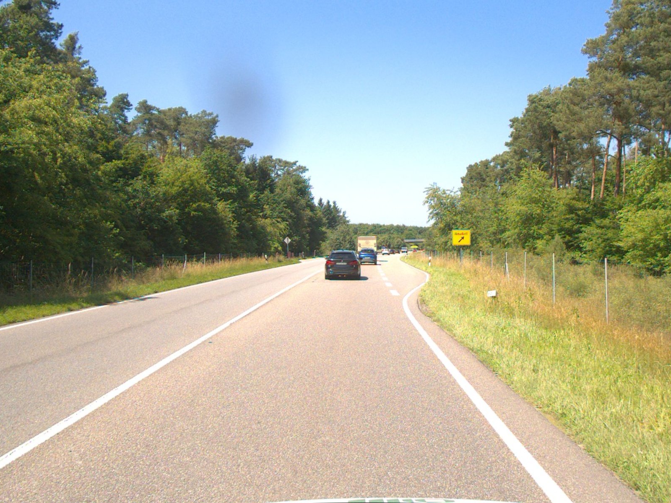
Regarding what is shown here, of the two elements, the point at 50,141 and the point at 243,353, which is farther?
the point at 50,141

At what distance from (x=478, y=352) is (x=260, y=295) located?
1268 centimetres

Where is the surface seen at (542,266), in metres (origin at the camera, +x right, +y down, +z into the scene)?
(9.34, 0.66, 30.10)

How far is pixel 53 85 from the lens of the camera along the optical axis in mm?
29958

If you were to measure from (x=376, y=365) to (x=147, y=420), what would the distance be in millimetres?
3680

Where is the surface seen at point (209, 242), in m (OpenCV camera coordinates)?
(-11.07, -0.71, 60.21)

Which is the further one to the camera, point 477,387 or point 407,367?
point 407,367

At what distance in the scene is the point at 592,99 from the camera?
180 feet

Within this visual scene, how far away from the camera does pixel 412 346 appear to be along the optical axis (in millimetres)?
10854

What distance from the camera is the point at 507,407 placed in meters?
6.72

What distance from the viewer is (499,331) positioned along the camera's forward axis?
12.1 m

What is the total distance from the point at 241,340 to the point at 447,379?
4.45 metres

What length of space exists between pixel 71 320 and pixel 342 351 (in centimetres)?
702

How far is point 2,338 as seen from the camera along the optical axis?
11588 millimetres

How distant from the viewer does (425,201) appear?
7024cm

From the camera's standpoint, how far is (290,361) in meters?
9.36

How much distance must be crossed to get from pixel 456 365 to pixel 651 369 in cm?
258

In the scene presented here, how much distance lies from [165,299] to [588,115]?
140 ft

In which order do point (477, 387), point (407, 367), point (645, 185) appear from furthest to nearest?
point (645, 185) > point (407, 367) > point (477, 387)

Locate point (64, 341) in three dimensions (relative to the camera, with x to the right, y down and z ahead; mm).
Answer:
(-4412, 1408, 11268)

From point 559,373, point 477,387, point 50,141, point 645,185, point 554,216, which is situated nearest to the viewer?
point 477,387

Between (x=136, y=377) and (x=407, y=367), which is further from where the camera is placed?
(x=407, y=367)

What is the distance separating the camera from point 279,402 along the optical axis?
6.83m
